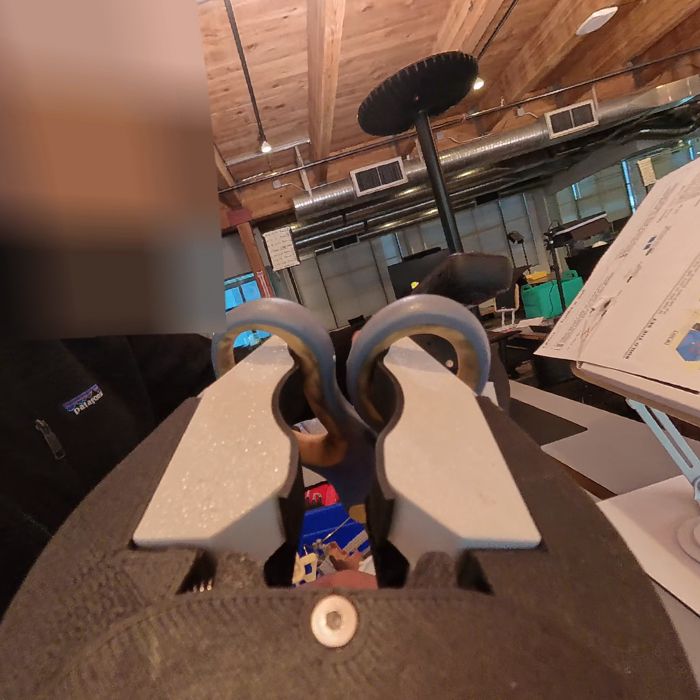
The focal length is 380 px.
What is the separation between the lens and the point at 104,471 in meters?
0.317

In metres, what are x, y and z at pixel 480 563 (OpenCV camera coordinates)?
(0.020, 0.034, 0.060)

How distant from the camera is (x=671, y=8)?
402.0cm

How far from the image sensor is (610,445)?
58.0 cm

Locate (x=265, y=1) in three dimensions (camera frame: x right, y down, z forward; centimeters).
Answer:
(-58.7, -238.2, 266.1)

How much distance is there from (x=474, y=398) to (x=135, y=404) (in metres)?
0.380

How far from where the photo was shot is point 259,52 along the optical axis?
3.132 m

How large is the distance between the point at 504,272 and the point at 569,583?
0.219 metres

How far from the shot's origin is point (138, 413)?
37.9cm

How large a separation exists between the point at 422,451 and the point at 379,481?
12 mm

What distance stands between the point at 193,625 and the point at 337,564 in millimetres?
346

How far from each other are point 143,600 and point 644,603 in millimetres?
72

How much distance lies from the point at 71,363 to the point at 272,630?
369 mm

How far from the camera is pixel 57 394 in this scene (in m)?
0.305

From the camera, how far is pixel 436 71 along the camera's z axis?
1.177 meters

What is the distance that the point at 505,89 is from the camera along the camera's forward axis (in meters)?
4.888

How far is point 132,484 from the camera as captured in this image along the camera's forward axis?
7.0cm

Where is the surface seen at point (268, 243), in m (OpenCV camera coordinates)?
(-0.676, -0.868, 3.166)
